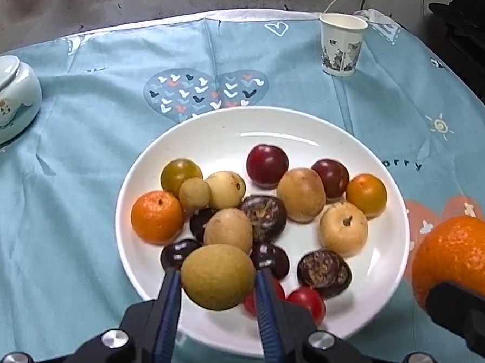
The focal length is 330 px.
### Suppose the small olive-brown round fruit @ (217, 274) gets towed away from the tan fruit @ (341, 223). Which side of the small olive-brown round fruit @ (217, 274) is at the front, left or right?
left

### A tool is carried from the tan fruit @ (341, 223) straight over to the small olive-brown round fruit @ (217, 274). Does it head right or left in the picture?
left

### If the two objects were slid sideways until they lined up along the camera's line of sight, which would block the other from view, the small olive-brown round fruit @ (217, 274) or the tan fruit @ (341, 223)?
the small olive-brown round fruit

